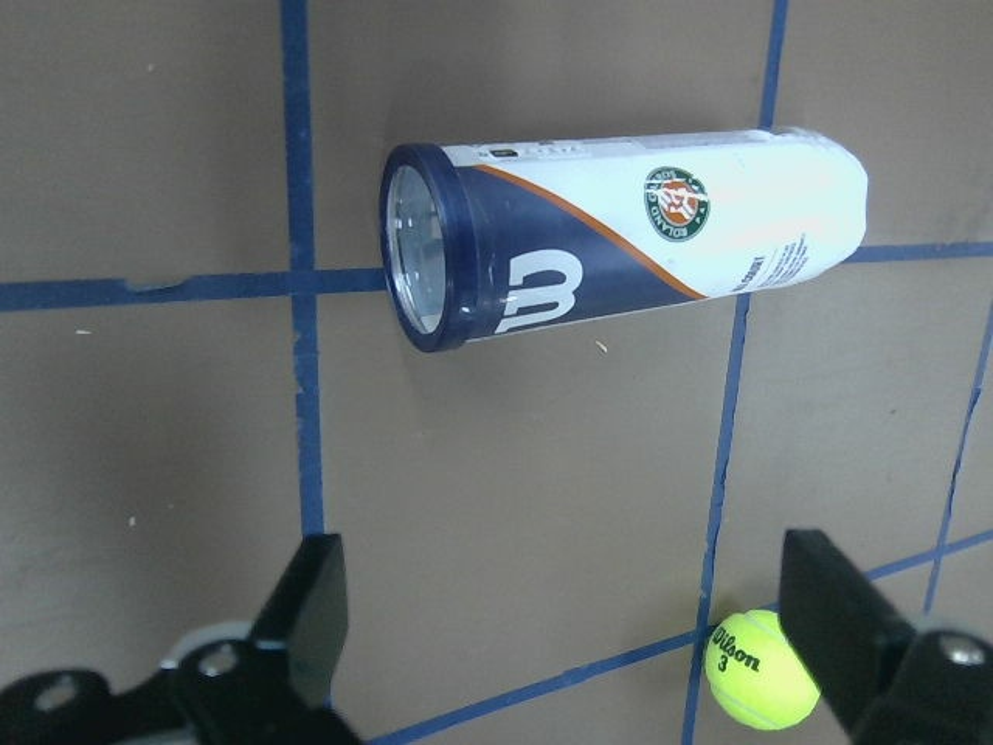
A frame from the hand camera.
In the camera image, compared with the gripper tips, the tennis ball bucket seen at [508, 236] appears higher.
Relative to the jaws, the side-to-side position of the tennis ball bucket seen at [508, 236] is 1.4 cm left.
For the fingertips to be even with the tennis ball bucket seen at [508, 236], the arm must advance 10.5 cm.
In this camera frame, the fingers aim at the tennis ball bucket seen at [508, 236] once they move up.
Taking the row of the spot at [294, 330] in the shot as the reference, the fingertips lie below it.
